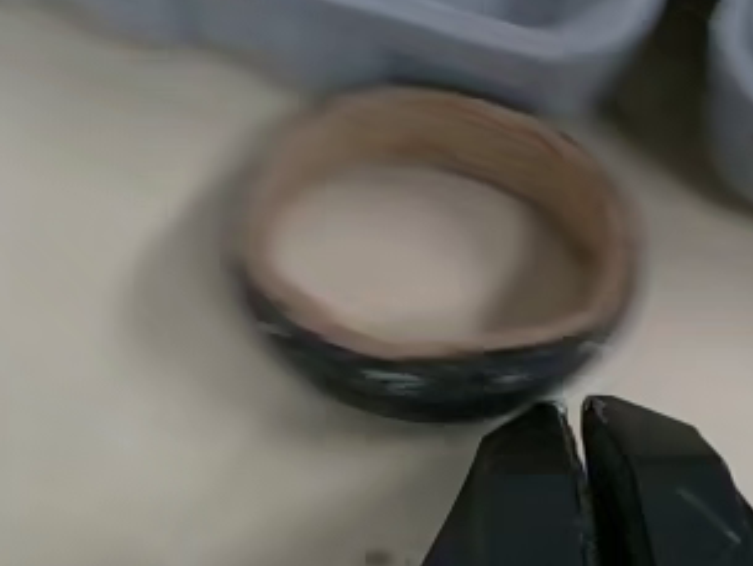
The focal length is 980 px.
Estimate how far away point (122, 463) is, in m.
0.100
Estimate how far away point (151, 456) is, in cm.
10.0
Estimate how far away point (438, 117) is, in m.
0.111
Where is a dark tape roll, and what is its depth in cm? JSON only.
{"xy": [492, 374], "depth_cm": 9.5}
